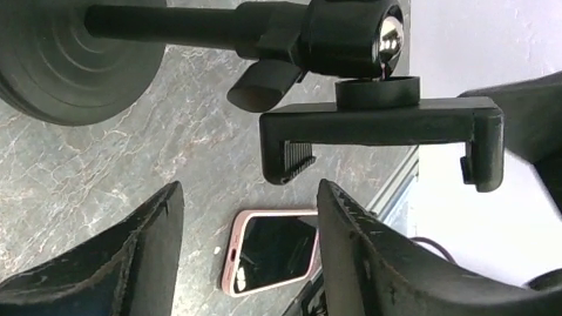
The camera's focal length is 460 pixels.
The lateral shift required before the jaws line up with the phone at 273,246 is 1.9 centimeters right.
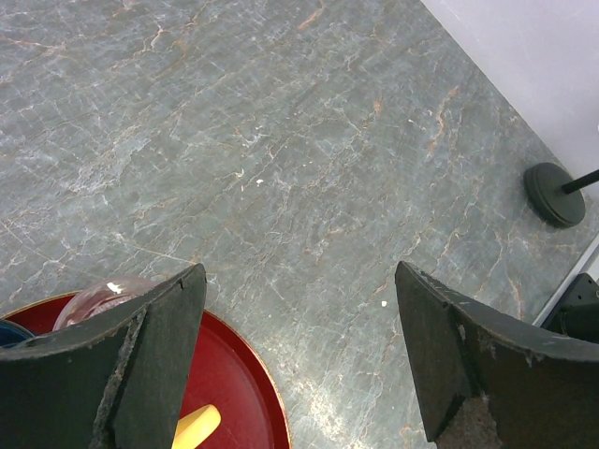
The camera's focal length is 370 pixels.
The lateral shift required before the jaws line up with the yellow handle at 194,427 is 7.1 centimeters left.
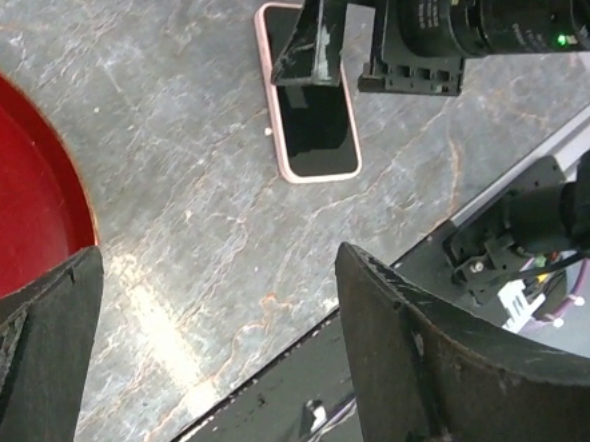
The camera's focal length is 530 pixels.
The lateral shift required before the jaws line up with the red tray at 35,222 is 11.7 centimeters left.
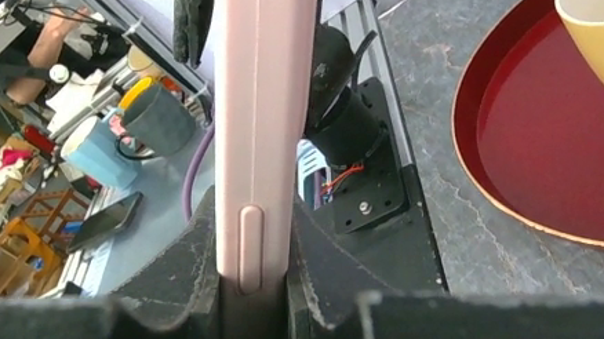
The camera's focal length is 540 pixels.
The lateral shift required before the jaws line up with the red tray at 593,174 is 22.1 centimeters right.
